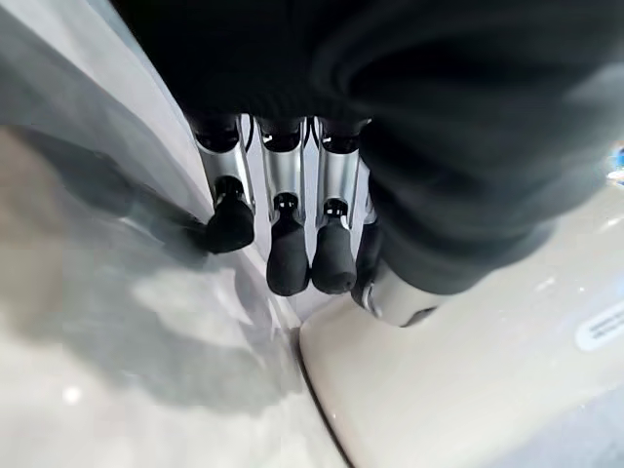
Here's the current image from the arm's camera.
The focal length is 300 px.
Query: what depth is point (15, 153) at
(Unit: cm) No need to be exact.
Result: roughly 6 cm
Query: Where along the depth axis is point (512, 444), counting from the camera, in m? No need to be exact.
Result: roughly 0.14 m
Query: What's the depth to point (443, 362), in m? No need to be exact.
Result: roughly 0.14 m
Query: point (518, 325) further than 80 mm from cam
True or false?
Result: true
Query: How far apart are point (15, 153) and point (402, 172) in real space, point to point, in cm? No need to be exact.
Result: roughly 8 cm
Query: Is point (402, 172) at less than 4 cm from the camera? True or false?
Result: false
